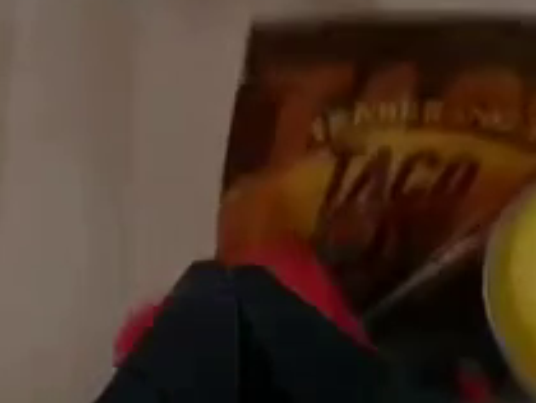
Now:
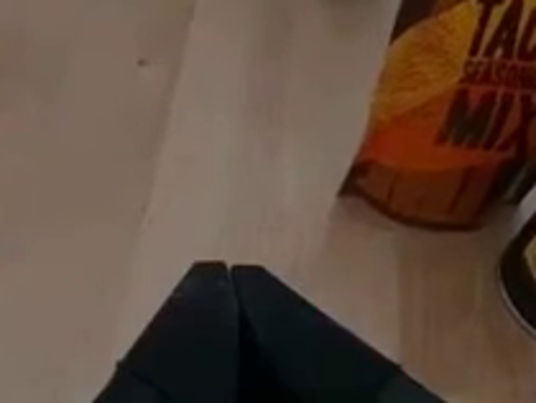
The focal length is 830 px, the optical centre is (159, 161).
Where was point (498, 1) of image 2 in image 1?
[358, 153]
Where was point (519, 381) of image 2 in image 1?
out of view
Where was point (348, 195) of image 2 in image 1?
hidden
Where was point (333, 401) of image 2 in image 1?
on the gripper
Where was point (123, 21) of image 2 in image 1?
out of view
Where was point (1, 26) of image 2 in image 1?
out of view
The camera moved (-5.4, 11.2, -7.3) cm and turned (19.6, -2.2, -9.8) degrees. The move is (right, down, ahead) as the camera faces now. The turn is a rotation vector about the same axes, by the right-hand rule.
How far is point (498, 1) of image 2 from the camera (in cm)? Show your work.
Match in image 1: (358, 153)
Lens distortion: small
With the camera's turn undone = (358, 153) rotated by (-19.6, 2.2, 9.8) degrees = (379, 489)
Parallax in y = 489 - 1 = 488 px
Pixels from centre = 489 - 161 = 328 px
Depth = (focal length × move down - pixels from centre × move ahead) / parallax = (830 × 11.2 - 328 × (-7.3)) / 488 = (9296 - (-2394.4)) / 488 = 11690.4 / 488 = 24.0 cm
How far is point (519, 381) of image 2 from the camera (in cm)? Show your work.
Match in image 1: out of view, so can't triangulate
Estimated depth ≈ 25.5 cm
